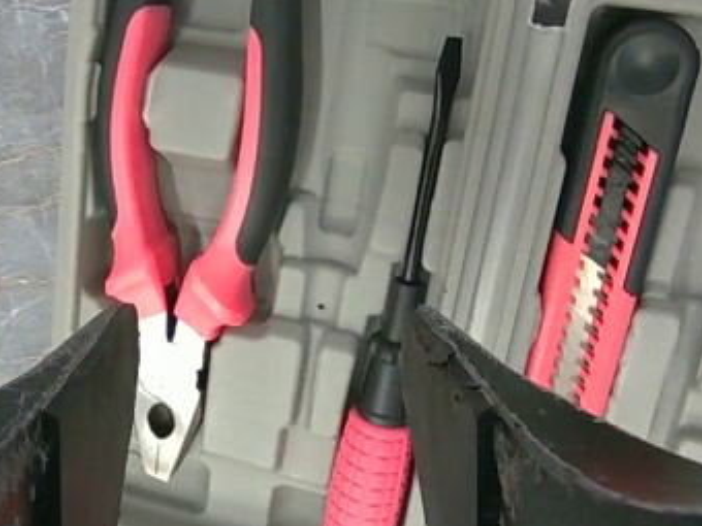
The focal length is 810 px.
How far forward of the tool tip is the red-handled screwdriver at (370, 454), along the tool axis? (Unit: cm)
roughly 1.5 cm
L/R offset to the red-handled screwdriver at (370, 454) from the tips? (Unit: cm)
2.8 cm right
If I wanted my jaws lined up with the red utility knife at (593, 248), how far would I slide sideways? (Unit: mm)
84 mm right
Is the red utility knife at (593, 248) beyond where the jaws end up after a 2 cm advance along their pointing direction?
yes
